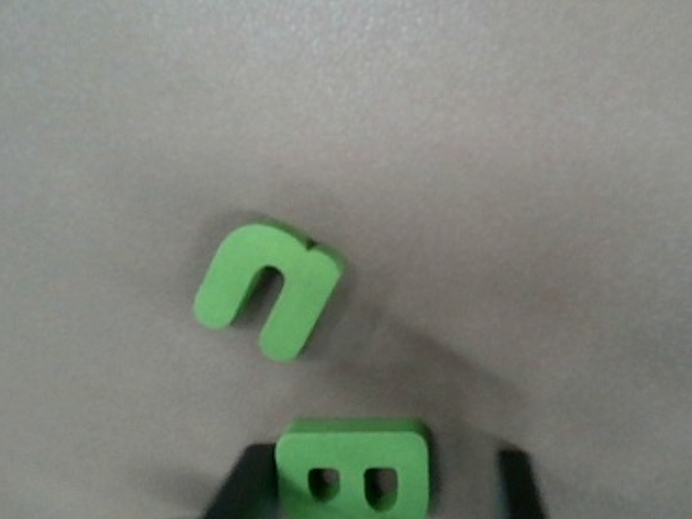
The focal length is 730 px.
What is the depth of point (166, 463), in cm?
15.7
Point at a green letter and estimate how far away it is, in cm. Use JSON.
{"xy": [357, 473], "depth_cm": 14.8}
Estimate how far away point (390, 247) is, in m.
0.149
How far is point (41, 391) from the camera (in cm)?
15.5
